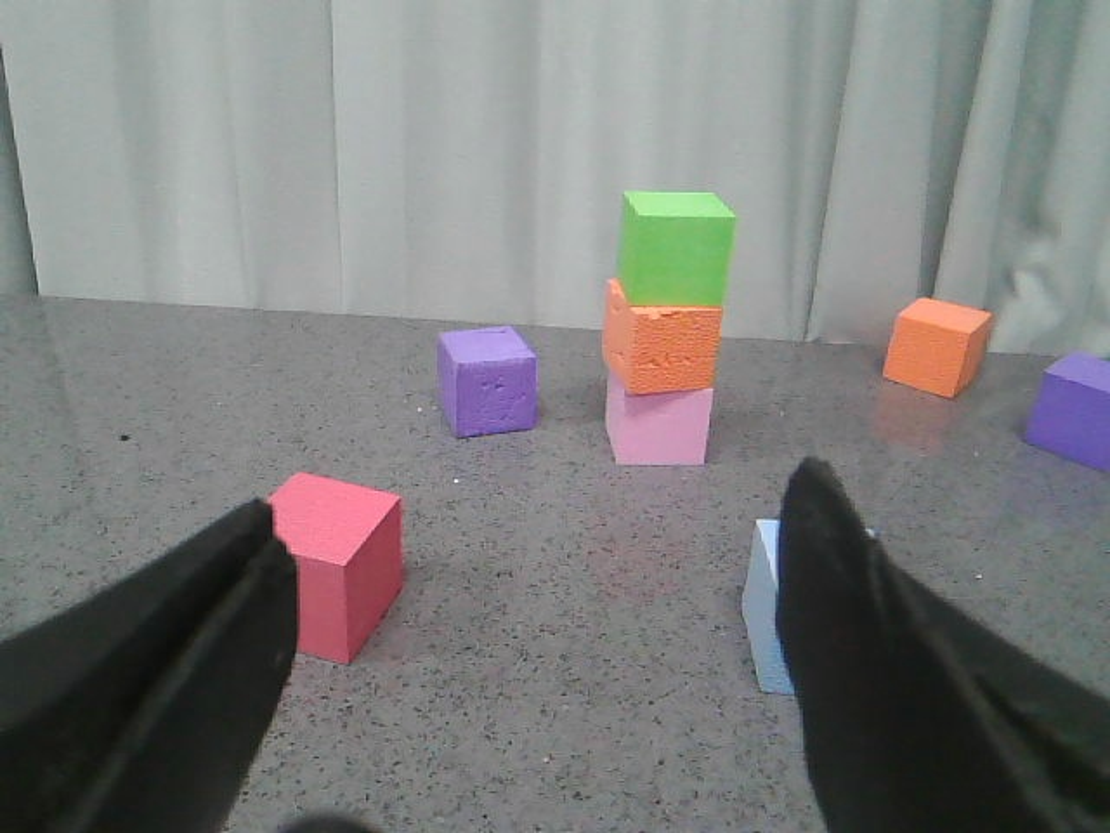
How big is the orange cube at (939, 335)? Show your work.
Actual size ≈ 8.0 cm
Edges: (926, 392), (948, 302)
Apparent size = √((948 − 926)² + (392 − 302)²) = 93 px
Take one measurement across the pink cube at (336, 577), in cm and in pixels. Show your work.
Actual size ≈ 8.8 cm
Edges: (336, 481), (336, 662)
Apparent size = 662 − 481 = 181 px
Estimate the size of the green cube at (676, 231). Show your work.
Actual size ≈ 7.5 cm
Edges: (675, 304), (678, 192)
Apparent size = √((678 − 675)² + (304 − 192)²) = 112 px
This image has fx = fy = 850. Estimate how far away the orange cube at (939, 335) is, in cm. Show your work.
Distance = focal length × actual size ÷ apparent size = 850 × 8.0 ÷ 93 = 73.1 cm
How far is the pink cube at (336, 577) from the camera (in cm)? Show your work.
Distance = focal length × actual size ÷ apparent size = 850 × 8.8 ÷ 181 = 41.3 cm
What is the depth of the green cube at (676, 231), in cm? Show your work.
Distance = focal length × actual size ÷ apparent size = 850 × 7.5 ÷ 112 = 56.9 cm
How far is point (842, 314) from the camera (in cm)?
79.3
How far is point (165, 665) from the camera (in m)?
0.08
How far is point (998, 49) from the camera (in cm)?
68.9
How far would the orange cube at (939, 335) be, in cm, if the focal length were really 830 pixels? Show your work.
Distance = focal length × actual size ÷ apparent size = 830 × 8.0 ÷ 93 = 71.4 cm
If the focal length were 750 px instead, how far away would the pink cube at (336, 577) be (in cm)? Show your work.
Distance = focal length × actual size ÷ apparent size = 750 × 8.8 ÷ 181 = 36.5 cm
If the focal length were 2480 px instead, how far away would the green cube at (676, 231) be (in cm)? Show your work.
Distance = focal length × actual size ÷ apparent size = 2480 × 7.5 ÷ 112 = 166.1 cm
